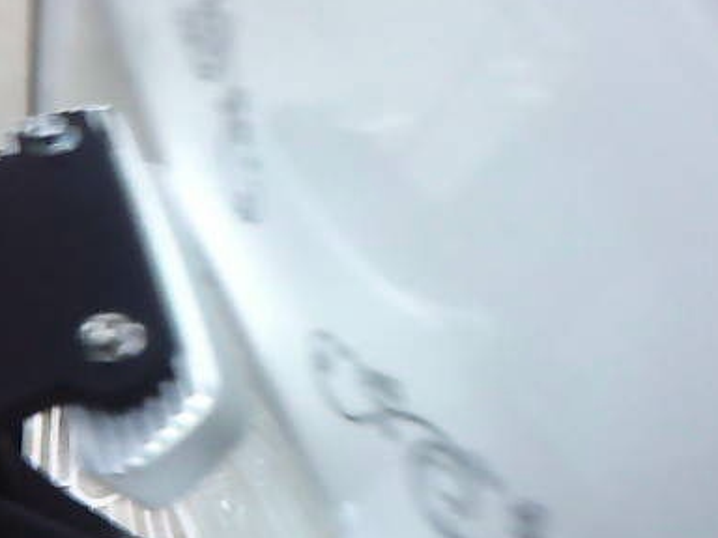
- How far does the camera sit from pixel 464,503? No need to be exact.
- 11 cm.
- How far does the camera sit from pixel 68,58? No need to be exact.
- 25 cm.
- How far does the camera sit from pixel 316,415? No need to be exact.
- 15 cm.
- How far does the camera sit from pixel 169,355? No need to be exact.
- 13 cm.
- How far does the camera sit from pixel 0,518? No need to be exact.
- 18 cm.
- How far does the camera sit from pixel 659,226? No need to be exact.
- 8 cm.
